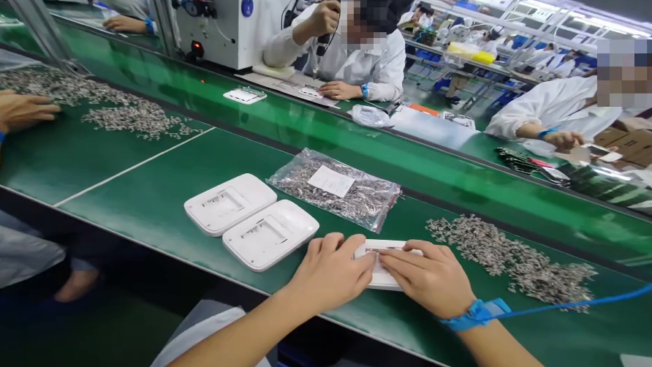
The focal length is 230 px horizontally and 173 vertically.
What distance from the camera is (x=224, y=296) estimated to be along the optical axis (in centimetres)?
43.7

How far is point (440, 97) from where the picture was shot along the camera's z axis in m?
4.012

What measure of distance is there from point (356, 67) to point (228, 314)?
1.165m

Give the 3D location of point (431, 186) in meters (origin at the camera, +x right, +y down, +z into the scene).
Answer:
(0.614, 0.026, 1.367)

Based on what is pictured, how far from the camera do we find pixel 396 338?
307 millimetres

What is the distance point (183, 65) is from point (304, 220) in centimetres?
92.7

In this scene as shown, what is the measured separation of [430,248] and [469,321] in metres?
0.112

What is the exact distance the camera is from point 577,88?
0.966 m

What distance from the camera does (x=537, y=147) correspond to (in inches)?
42.53

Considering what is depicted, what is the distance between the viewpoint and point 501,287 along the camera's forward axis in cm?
41.0

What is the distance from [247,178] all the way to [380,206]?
0.264 metres

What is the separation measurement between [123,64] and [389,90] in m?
1.318

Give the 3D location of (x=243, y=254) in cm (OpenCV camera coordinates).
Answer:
(-11.8, 13.4, 31.8)

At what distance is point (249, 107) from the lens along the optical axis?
1.021 metres

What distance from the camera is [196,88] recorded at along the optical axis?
913 millimetres

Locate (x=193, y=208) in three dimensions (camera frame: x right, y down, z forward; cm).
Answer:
(-20.8, 5.2, 35.2)

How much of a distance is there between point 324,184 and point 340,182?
38 millimetres

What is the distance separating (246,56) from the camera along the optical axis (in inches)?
32.03
